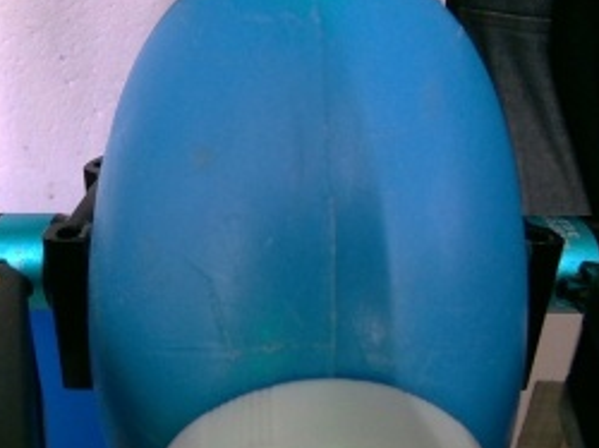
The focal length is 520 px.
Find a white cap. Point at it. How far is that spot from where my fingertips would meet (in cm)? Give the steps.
Where the fingertips would meet: at (279, 186), depth ≈ 11.2 cm
White cap: at (322, 422), depth ≈ 5.4 cm
Ahead = object depth - fingertip depth = 5.4 - 11.2 = -5.8 cm
Right of the fingertips ≈ -0.1 cm
Down from the fingertips ≈ 2.4 cm
Distance = sqrt(ahead^2 + right^2 + down^2) = sqrt((-5.8)^2 + (-0.1)^2 + 2.4^2) = 6.3 cm
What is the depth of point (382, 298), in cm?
6.3
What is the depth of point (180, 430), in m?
0.06
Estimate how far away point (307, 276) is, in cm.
6.3
